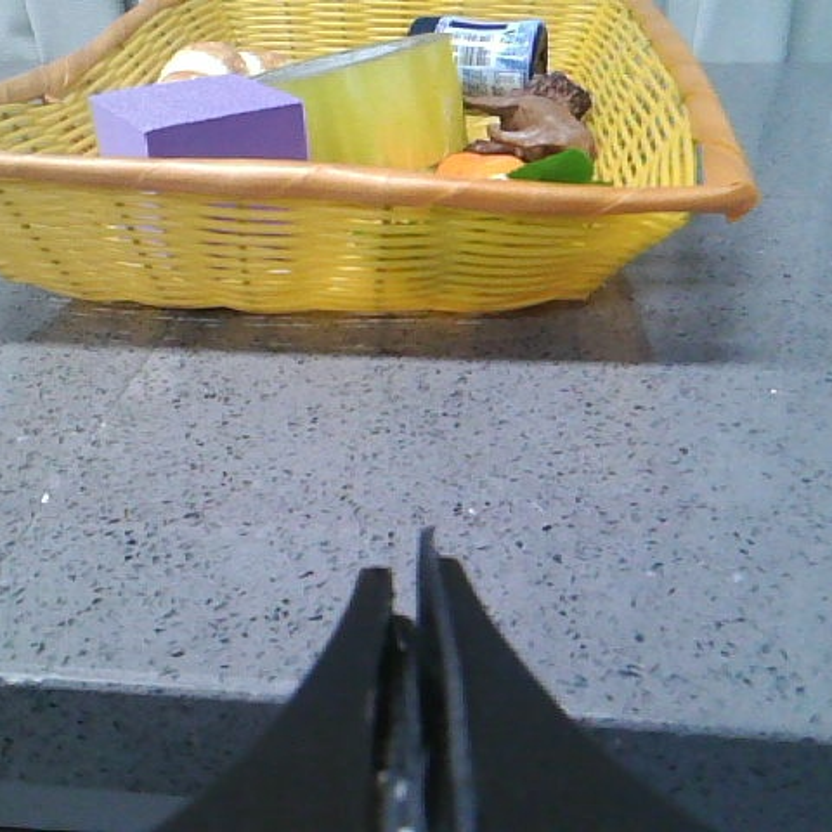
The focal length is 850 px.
Question: What's the lateral misalignment of the purple block relative to the jaws? A rough figure will do. Answer in a sentence.
Answer: It's 7 cm to the left.

Question: Looking at this frame, how far are the fingertips from the tape? A rough figure will do. Tell me briefly.
Answer: Around 29 cm to the tape.

Question: Does the TCP fall short of the can after 20 cm along its heading?
Answer: Yep.

Question: How far is the smaller pale roll from my fingertips? A rough figure will do. Tell me briefly.
Answer: 40 cm from the fingertips.

Question: How much up-down offset separates the yellow basket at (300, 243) from the TCP's approach line in the tool frame? A rough figure will do. Tell me briefly.
Answer: 2 cm up in the wrist view.

Question: how far left right up down to get on the can
A rough figure will do. Answer in a sentence.
Answer: Adjust 5 cm to the right and 8 cm up.

Question: Moving forward 9 cm along where it's aimed, does the hand stay short of the purple block?
Answer: Yep.

